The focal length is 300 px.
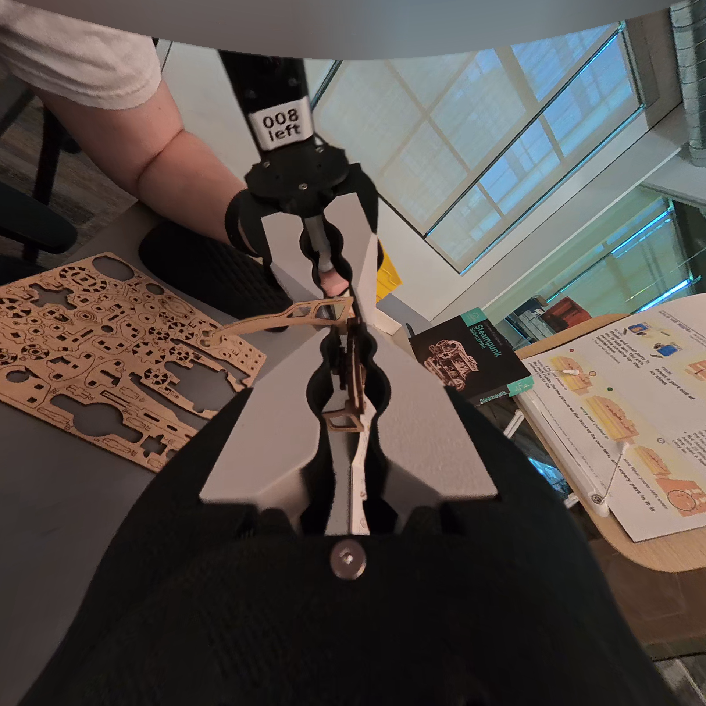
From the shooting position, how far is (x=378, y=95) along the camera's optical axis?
234.7 centimetres

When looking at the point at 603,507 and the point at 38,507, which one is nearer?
the point at 38,507

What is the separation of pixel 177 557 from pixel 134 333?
0.834 feet

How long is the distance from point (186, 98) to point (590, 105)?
3366 mm

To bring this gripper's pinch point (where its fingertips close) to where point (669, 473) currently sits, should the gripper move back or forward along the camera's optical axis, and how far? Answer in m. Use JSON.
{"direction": "forward", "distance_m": 0.208}

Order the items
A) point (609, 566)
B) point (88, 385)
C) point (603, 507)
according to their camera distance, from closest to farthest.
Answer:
point (88, 385) → point (603, 507) → point (609, 566)

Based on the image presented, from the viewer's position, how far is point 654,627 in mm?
1745

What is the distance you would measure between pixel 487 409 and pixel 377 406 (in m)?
3.788

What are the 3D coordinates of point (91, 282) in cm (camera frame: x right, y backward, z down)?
(-22.3, -25.3, -6.0)

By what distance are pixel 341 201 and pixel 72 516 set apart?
23.9 cm

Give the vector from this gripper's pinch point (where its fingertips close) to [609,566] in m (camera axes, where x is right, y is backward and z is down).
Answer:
(1.720, -1.831, 1.443)

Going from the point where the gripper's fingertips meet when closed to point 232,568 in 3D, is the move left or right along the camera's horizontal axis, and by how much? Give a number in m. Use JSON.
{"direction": "left", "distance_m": 0.018}

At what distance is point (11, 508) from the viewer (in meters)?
0.148

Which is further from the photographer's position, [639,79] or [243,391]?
[639,79]

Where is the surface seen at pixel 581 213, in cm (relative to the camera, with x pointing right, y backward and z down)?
(226.5, -293.1, -138.5)

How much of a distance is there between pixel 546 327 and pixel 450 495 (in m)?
3.962

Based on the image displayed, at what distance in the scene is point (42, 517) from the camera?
0.500 feet

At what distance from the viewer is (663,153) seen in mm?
2581

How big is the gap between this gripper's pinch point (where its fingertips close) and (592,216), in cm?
376.5

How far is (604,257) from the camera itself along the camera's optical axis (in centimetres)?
375.8

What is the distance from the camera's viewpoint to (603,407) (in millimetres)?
435

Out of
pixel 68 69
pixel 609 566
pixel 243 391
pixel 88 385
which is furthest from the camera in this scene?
pixel 609 566

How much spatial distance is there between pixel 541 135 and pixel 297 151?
3.598m

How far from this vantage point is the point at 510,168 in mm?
2881

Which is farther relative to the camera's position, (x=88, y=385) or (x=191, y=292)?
(x=191, y=292)

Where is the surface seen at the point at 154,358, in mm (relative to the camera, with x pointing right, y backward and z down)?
(-166, -247, 5)

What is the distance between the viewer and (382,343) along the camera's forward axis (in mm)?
118
